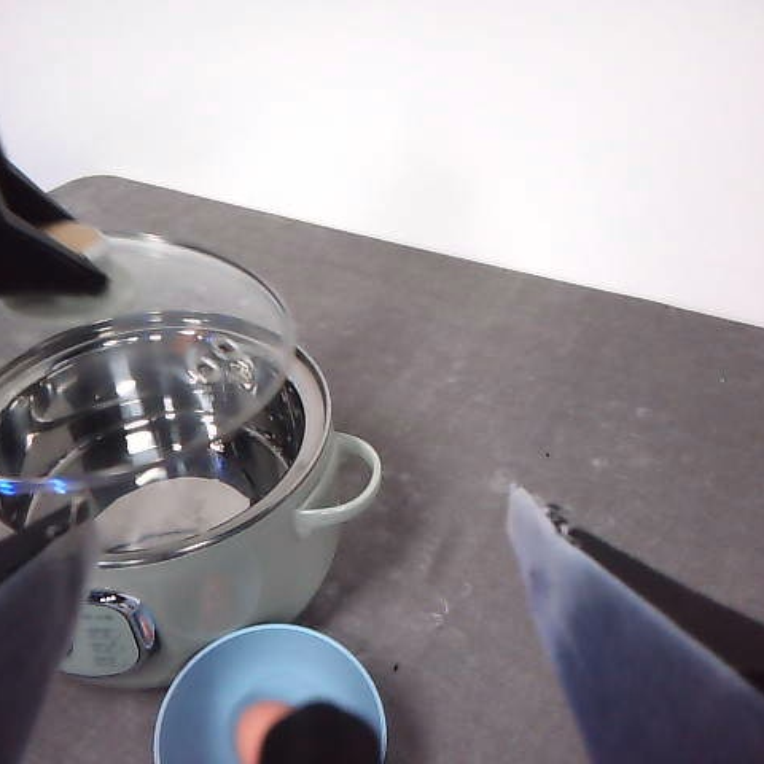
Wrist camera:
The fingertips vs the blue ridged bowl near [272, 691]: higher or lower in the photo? higher
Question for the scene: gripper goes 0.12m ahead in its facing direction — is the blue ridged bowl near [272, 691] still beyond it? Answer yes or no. yes
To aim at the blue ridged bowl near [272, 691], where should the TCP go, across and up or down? left 0.020m, down 0.253m
